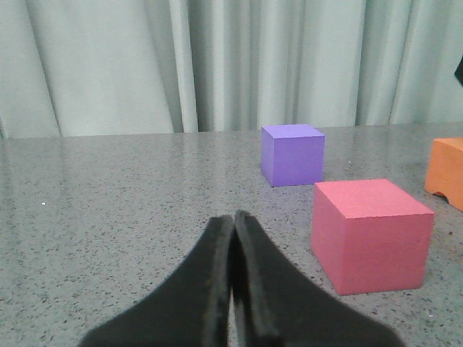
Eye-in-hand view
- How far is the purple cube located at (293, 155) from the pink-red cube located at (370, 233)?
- The Euclidean distance from the purple cube located at (293, 155) to the pink-red cube located at (370, 233) measures 18.4 cm.
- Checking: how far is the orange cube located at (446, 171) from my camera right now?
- The image puts the orange cube located at (446, 171) at a depth of 36.8 cm.
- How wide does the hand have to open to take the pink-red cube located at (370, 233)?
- From the image, the width of the pink-red cube located at (370, 233) is estimated at 8.7 cm.
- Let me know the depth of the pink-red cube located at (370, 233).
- Measured from the camera, the pink-red cube located at (370, 233) is 22.8 cm away.
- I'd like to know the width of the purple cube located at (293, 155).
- The width across the purple cube located at (293, 155) works out to 7.7 cm.
